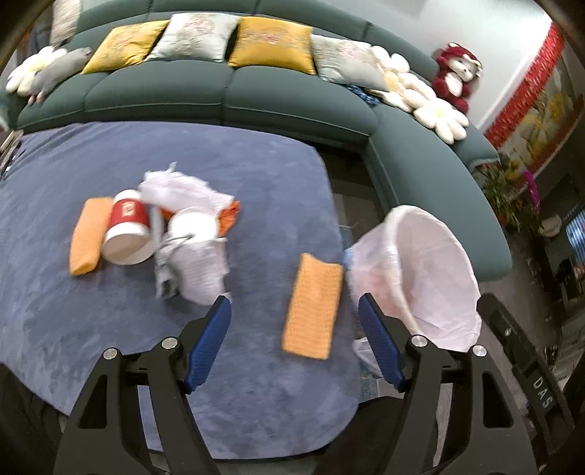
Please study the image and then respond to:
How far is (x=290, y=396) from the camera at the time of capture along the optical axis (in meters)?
0.22

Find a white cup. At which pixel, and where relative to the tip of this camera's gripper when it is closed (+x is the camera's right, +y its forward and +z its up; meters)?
(192,227), offset (-0.102, 0.082, 0.045)

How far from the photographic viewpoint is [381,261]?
254mm

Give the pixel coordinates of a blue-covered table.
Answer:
[110, 329]

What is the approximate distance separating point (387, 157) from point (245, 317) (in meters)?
0.83

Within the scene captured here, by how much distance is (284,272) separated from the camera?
12.29 inches

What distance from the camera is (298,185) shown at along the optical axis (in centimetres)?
41.7

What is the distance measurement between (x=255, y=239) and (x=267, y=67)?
97.8 cm

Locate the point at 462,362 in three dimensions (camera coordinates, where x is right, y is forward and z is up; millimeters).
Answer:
(68, 61, -50)

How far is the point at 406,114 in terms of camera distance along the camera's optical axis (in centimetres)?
107.7

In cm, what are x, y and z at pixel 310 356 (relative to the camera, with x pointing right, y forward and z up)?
(2.0, 24.2, -14.2)

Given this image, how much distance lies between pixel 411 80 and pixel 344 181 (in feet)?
3.02

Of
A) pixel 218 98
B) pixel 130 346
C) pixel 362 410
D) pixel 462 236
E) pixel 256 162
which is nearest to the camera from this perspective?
pixel 130 346

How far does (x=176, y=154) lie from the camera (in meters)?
0.37

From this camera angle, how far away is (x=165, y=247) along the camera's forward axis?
195 mm

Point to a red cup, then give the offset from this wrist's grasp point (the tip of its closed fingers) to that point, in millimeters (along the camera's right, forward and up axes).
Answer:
(126, 232), offset (-192, 77, 40)

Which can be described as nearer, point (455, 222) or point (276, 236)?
point (276, 236)

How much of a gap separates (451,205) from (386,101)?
793 mm

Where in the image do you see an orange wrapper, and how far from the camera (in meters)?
(229, 217), 0.322 meters

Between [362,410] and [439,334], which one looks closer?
[362,410]

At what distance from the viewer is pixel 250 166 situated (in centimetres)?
40.8

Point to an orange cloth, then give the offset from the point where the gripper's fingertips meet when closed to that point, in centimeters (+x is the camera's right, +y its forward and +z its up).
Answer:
[313,307], offset (2.5, 14.5, -5.5)
